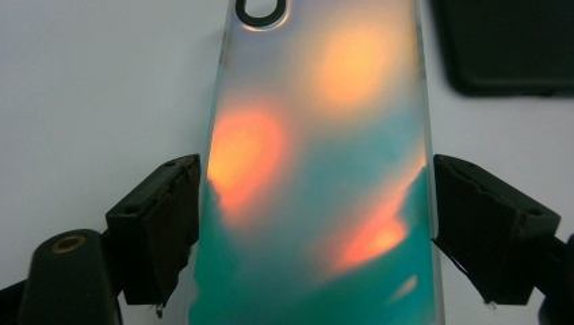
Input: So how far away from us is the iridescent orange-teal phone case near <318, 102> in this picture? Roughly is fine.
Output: 9 cm
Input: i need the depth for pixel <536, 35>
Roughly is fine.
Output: 15 cm
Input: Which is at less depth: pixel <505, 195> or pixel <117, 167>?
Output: pixel <505, 195>
